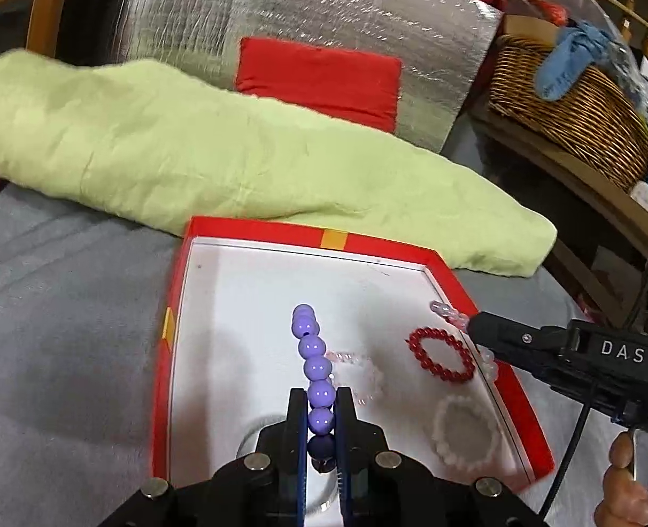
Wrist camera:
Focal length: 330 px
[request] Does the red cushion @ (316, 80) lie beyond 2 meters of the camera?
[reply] no
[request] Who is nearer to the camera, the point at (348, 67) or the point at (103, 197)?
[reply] the point at (103, 197)
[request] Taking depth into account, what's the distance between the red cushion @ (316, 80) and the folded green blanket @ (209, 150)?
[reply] approx. 0.556 meters
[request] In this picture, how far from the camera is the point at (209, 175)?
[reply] approx. 0.279 meters
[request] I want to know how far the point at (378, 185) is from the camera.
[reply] approx. 0.388 meters
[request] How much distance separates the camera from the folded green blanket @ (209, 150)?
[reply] approx. 0.282 meters
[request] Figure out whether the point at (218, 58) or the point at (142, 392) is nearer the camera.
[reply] the point at (142, 392)
